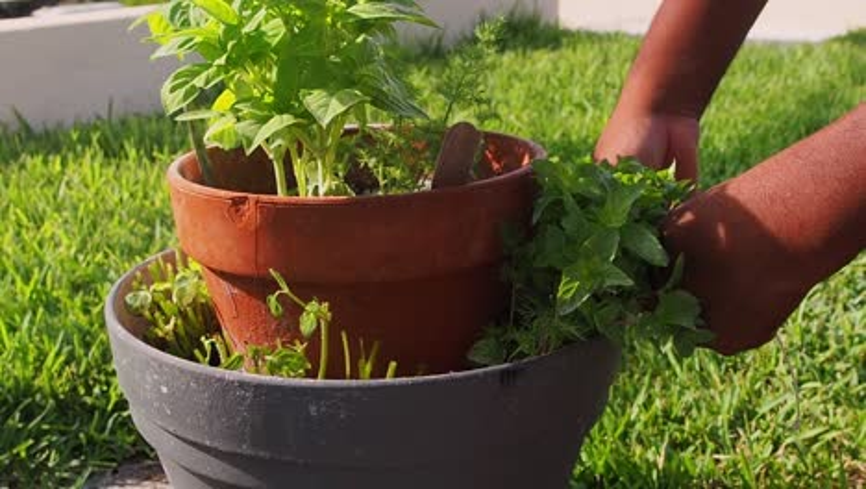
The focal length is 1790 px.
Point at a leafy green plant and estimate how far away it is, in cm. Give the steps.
Pixel: (594, 265)
Endpoints: (493, 363), (663, 171)
Apparent span = √((663 - 493)² + (363 - 171)²) = 256 px
True span ≈ 19.8 cm
Depth = focal length · true span / apparent span = 1790 · 19.8 / 256 = 138.4 cm
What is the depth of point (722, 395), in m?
1.92
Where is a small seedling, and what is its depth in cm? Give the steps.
Pixel: (322, 325)
Endpoints: (271, 273), (393, 376)
Apparent span = √((393 - 271)² + (376 - 273)²) = 160 px
True span ≈ 12.0 cm
Depth = focal length · true span / apparent span = 1790 · 12.0 / 160 = 134.2 cm
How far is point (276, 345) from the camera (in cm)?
139.8
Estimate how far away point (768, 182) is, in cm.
132.1
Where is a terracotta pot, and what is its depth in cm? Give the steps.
Pixel: (358, 256)
Endpoints: (180, 241), (498, 263)
Apparent span = √((498 - 180)² + (263 - 241)²) = 319 px
True span ≈ 24.4 cm
Depth = focal length · true span / apparent span = 1790 · 24.4 / 319 = 136.9 cm
